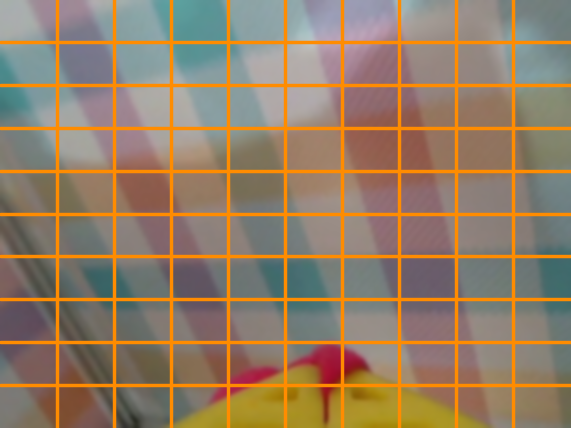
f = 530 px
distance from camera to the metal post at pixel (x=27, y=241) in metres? Around 0.890 m.
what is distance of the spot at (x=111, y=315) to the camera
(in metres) Around 0.926 m.
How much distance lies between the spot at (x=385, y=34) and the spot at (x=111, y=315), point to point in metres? Around 0.680 m.
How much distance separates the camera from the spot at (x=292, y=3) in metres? Around 0.509 m.
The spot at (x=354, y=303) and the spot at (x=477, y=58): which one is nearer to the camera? The spot at (x=477, y=58).
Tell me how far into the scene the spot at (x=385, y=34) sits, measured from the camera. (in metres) Around 0.487 m.
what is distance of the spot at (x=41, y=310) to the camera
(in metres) Around 0.932 m.
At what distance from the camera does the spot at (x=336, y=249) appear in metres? Around 0.647 m.
